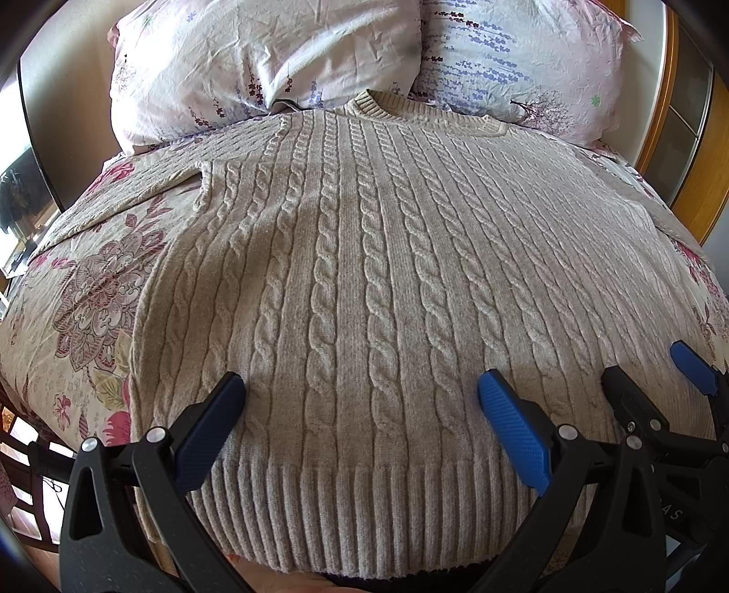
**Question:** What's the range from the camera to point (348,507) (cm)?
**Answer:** 7 centimeters

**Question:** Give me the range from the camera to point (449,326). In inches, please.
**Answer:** 5 inches

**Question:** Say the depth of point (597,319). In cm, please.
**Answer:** 12 centimeters

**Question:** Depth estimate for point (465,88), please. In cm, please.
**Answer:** 31 centimeters

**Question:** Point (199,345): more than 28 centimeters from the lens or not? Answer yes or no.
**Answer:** no

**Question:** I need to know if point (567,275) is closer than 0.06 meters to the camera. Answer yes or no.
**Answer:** no

